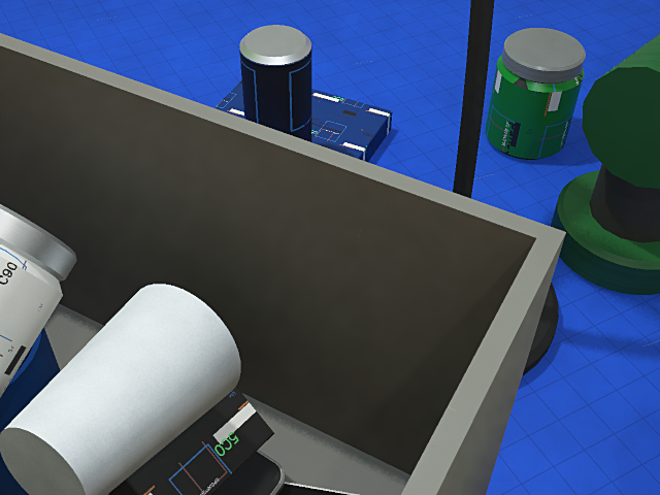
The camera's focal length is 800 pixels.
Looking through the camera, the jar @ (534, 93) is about six hundred fifty-two millimetres away.
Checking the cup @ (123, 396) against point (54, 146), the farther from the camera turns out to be point (54, 146).
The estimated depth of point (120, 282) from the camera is five hundred twelve millimetres.
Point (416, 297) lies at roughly three hundred seventy-nine millimetres from the camera.
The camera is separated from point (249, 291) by four hundred forty-six millimetres.
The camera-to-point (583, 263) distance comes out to five hundred ninety-four millimetres.
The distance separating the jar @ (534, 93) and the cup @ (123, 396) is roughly four hundred forty-two millimetres.
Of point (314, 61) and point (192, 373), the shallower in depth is point (192, 373).
